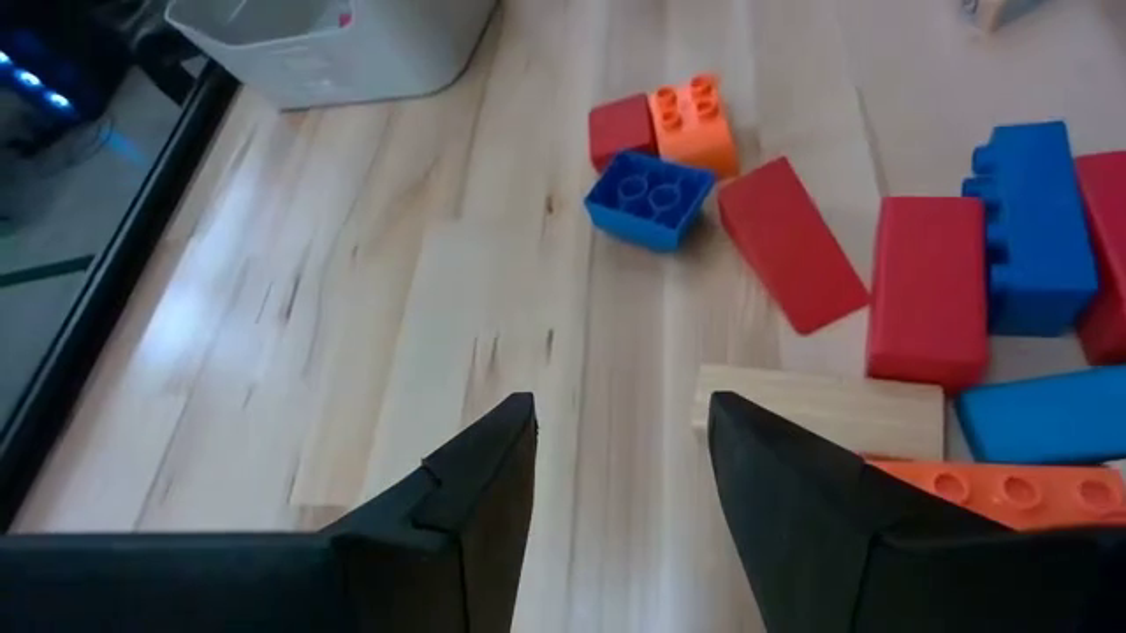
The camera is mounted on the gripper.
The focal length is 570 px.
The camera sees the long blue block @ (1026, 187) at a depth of 17.9 centimeters.
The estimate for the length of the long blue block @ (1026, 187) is 7.0 centimeters.
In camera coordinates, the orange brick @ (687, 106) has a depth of 26.0 centimeters.
